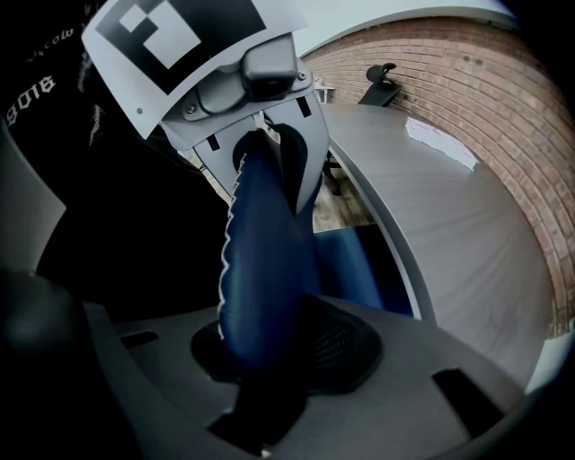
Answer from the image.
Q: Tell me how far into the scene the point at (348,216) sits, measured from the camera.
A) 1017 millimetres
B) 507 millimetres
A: A) 1017 millimetres
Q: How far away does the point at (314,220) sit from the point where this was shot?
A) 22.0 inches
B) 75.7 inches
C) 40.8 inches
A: C) 40.8 inches
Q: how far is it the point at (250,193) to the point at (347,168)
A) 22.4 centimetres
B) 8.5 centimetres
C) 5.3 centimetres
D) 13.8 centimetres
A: A) 22.4 centimetres
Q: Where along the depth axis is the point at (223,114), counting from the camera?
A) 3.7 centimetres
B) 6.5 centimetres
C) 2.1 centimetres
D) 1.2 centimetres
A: B) 6.5 centimetres
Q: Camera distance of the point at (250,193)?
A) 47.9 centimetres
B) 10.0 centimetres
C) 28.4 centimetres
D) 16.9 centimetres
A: B) 10.0 centimetres
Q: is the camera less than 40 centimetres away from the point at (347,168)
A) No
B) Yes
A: B) Yes
